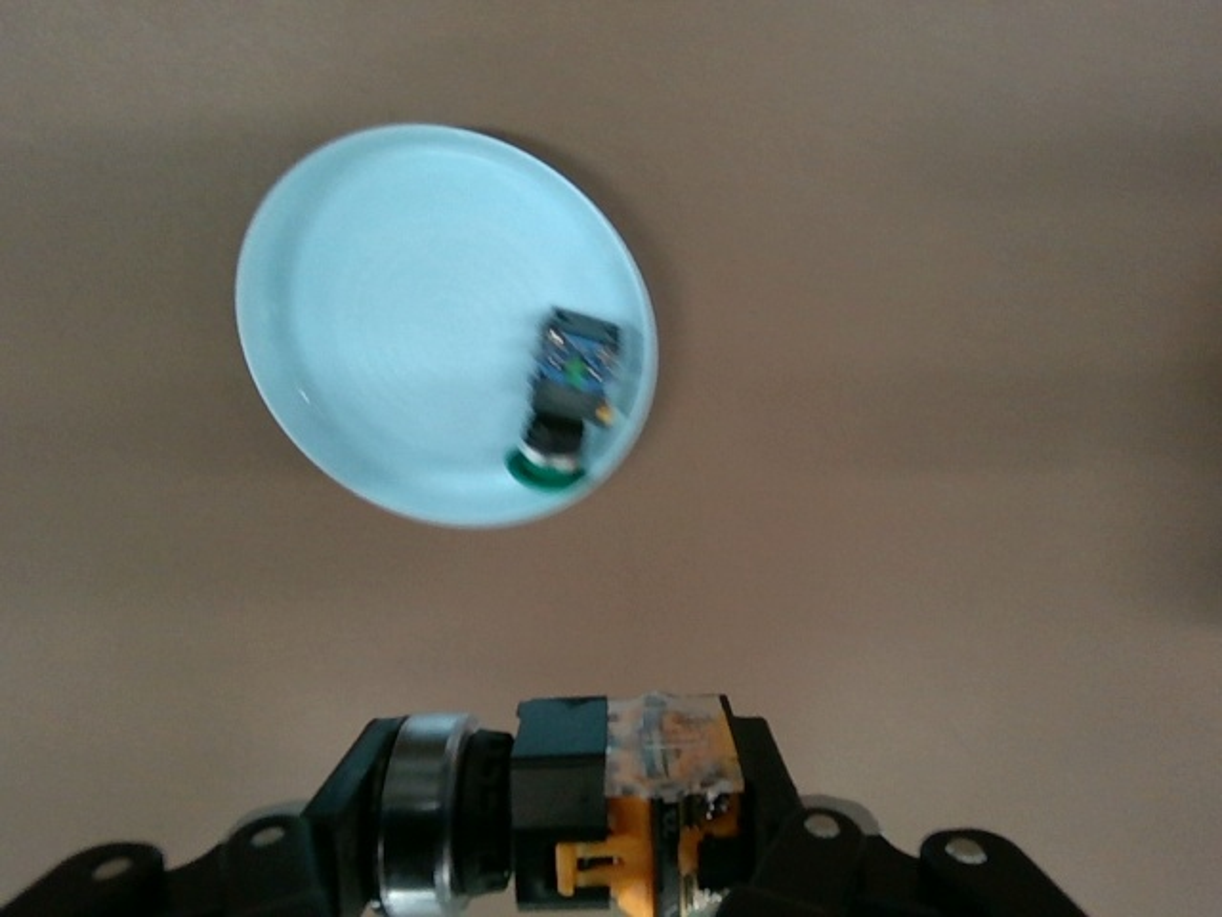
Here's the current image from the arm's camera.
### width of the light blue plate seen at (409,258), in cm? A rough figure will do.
19

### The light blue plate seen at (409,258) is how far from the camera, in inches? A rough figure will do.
13

